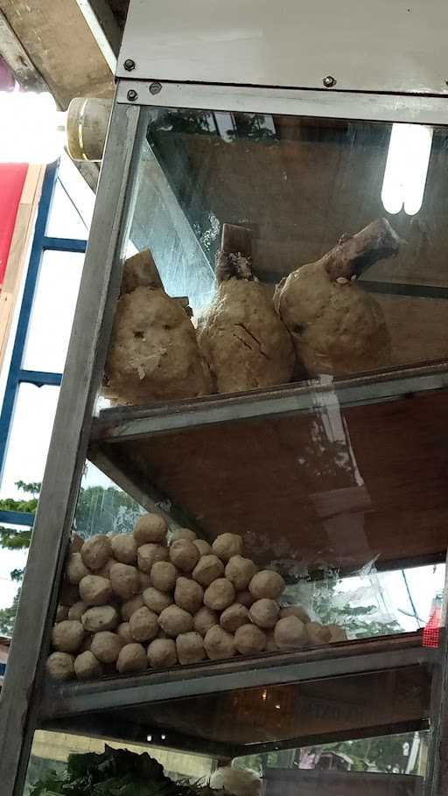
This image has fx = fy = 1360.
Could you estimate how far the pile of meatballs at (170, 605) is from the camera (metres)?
Around 1.629 m.

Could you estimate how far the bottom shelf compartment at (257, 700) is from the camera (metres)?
Around 1.567 m.

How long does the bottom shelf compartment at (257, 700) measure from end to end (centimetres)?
around 45.0 cm

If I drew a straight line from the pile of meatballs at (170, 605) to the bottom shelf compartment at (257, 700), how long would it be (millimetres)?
157 mm

